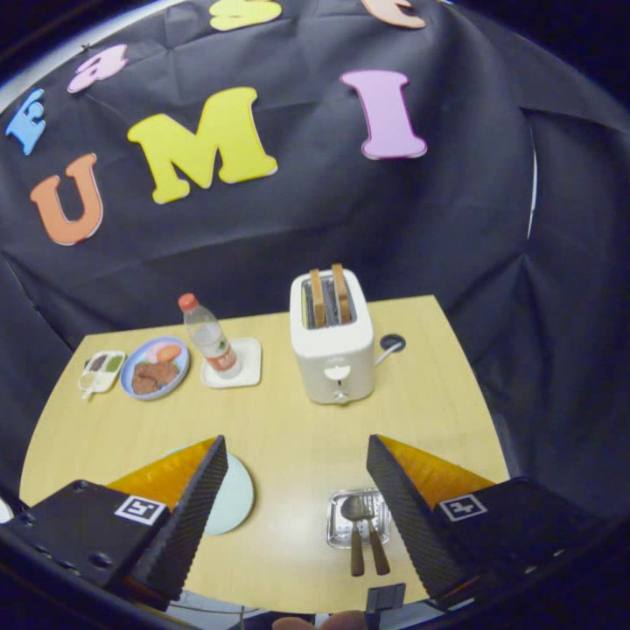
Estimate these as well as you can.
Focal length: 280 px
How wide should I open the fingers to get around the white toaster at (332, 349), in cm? 12.1 centimeters
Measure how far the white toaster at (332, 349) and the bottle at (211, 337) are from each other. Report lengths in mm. 230 millimeters
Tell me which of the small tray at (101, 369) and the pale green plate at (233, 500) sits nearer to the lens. The pale green plate
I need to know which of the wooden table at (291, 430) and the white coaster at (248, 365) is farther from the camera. The white coaster
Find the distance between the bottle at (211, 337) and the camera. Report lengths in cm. 49.2 centimeters
